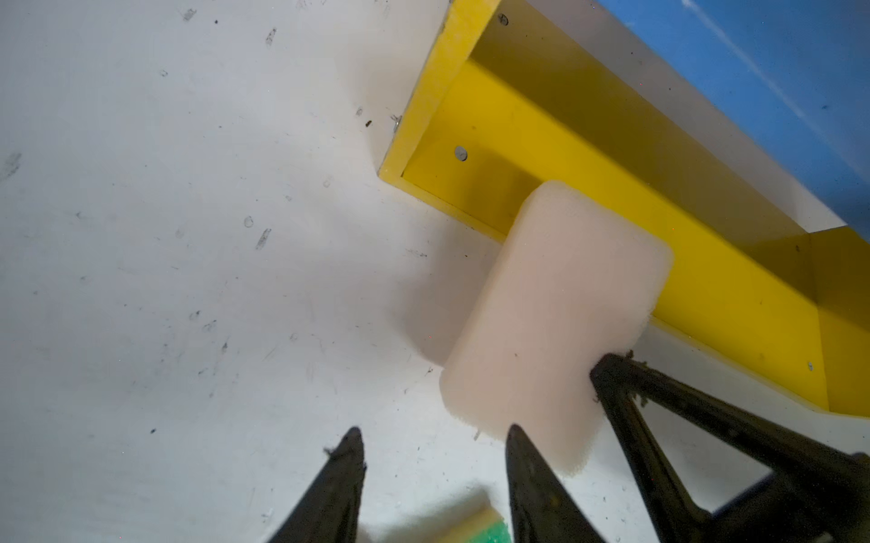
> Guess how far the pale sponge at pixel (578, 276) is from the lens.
Depth: 5.6 inches.
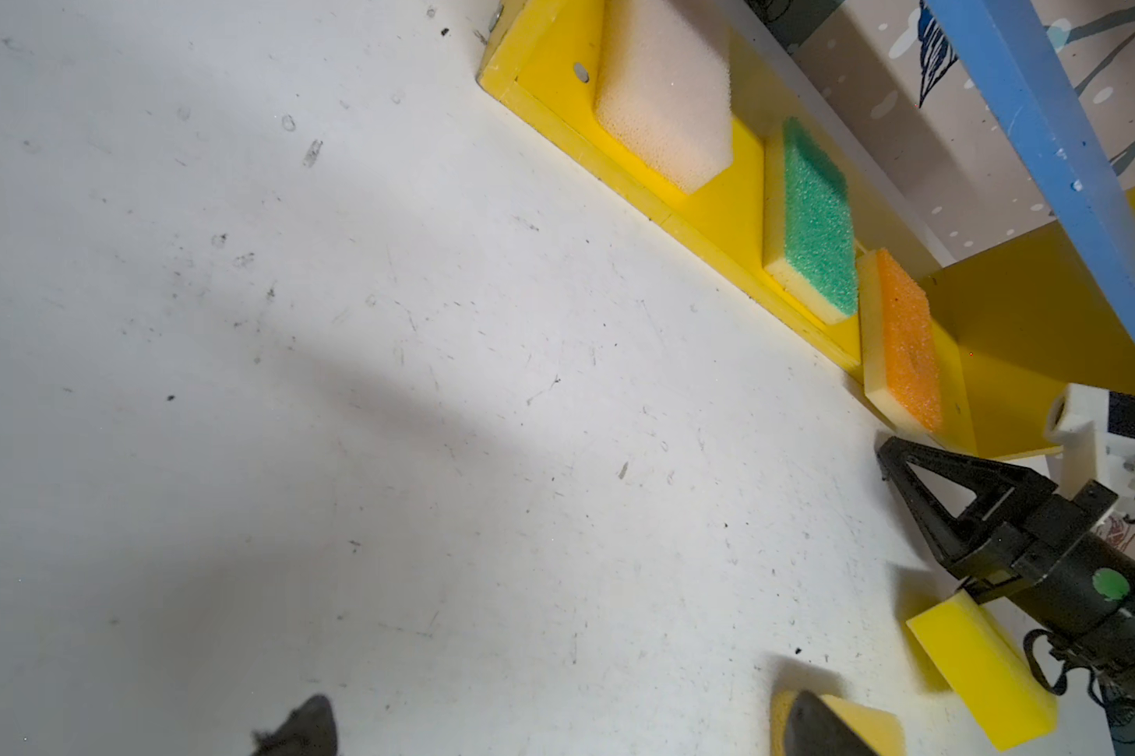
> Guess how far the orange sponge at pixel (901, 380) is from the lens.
Depth: 14.2 inches.
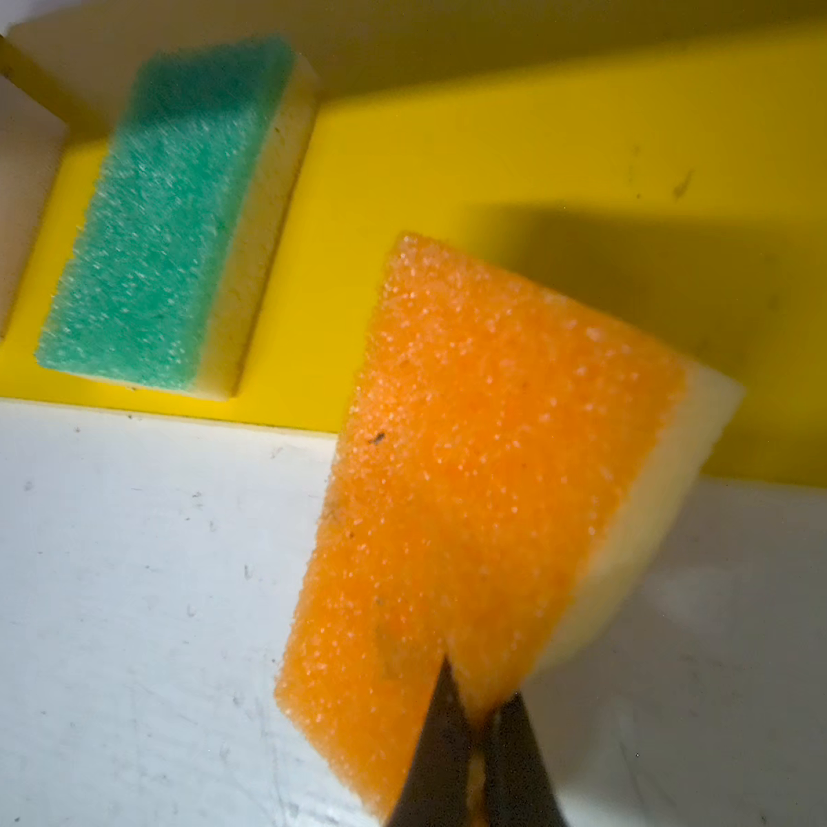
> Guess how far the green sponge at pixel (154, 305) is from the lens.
Depth: 5.7 inches.
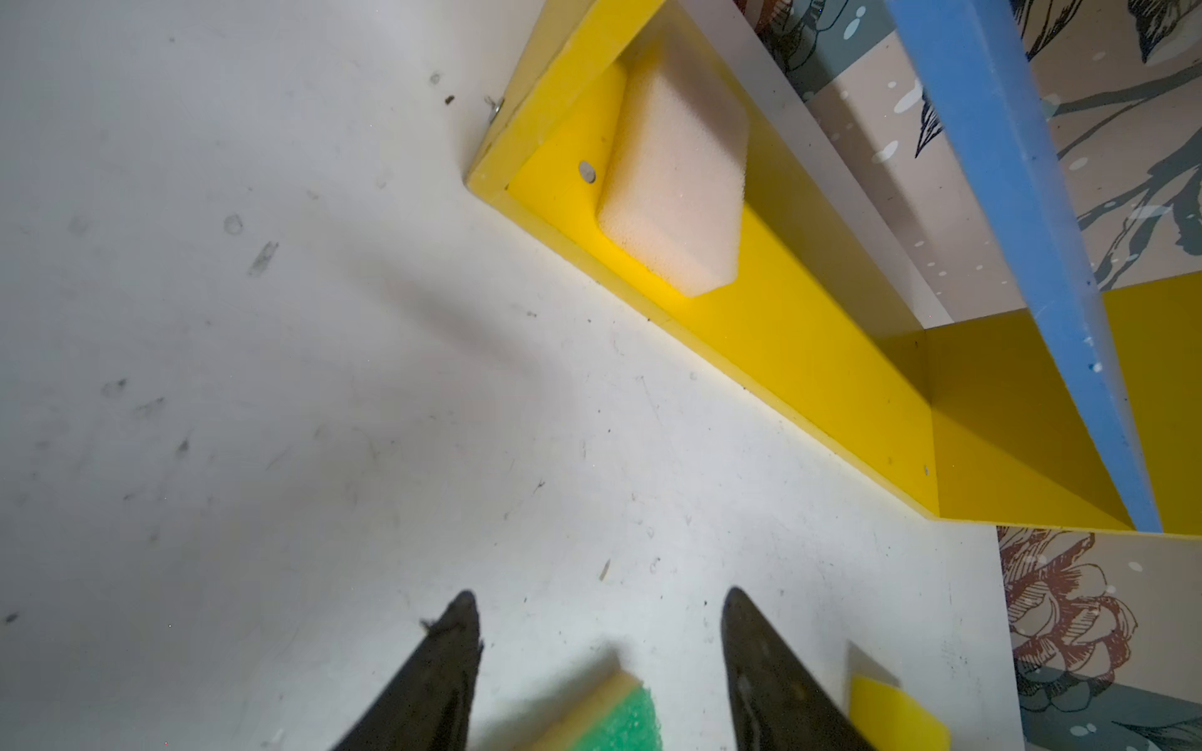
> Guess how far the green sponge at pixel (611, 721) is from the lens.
Depth: 5.9 inches.
